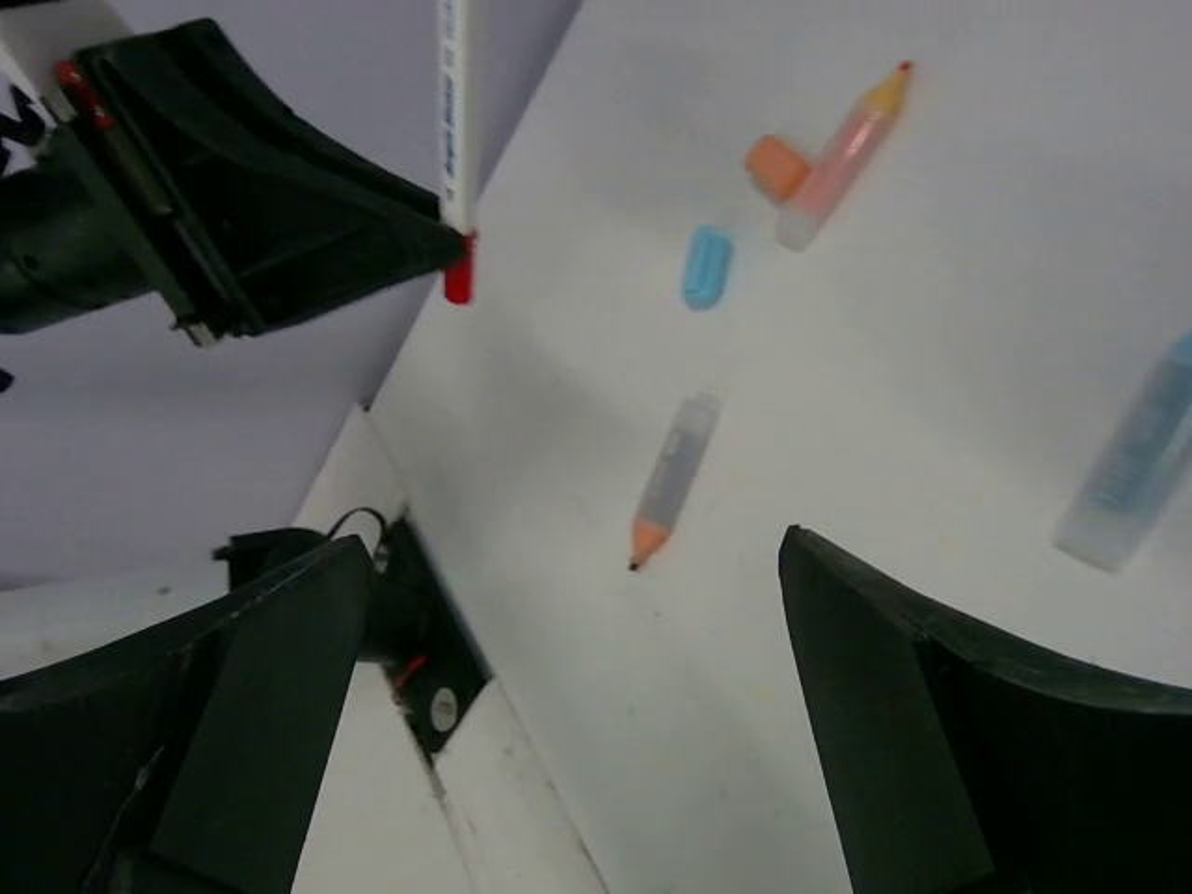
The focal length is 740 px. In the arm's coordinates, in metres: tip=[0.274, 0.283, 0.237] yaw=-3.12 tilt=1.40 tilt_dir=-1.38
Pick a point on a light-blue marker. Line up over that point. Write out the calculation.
Light-blue marker: at (1135, 464)
Going straight down, the gripper lands at: (972, 669)
Offset right in the image ≈ 0.074 m
Offset up in the image ≈ 0.057 m
Image right, in the arm's axes = (cos(yaw), sin(yaw)) = (cos(-3.12), sin(-3.12)) = (-1.000, -0.022)
Image up, in the arm's axes = (-sin(yaw), cos(yaw)) = (0.022, -1.000)
Move = offset right × image right + offset up × image up = 0.074 × (-1.000, -0.022) + 0.057 × (0.022, -1.000) = (-0.073, -0.059) m
Goal = tip + move = (0.274, 0.283) + (-0.073, -0.059) = (0.201, 0.224) m
Distance to move = √((-0.073)² + (-0.059)²) = 0.094 m
Lined up before moving (within 0.02 m)? 0.094 ≥ 0.02, so no
